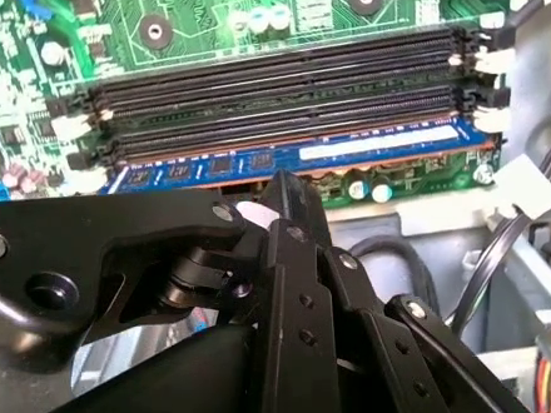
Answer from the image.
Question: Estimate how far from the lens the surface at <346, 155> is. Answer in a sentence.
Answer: Along the camera's viewing axis, the surface at <346, 155> is 168 millimeters out.

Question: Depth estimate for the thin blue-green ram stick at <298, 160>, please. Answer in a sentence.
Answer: The thin blue-green ram stick at <298, 160> appears at a camera distance of 170 millimeters.

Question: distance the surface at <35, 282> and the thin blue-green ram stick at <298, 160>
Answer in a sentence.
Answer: The thin blue-green ram stick at <298, 160> lies at a distance from the surface at <35, 282> of about 113 millimeters.

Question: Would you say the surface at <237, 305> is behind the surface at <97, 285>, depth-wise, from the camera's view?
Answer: yes

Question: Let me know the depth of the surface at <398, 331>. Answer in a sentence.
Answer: The z-distance from the camera to the surface at <398, 331> is 99 millimeters.

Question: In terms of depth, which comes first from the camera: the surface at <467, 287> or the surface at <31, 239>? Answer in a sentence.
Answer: From the camera's viewpoint, the closer of the surface at <467, 287> and the surface at <31, 239> is the surface at <31, 239>.

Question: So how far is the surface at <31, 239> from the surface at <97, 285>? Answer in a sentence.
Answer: The actual distance between the surface at <31, 239> and the surface at <97, 285> is close to 12 millimeters.

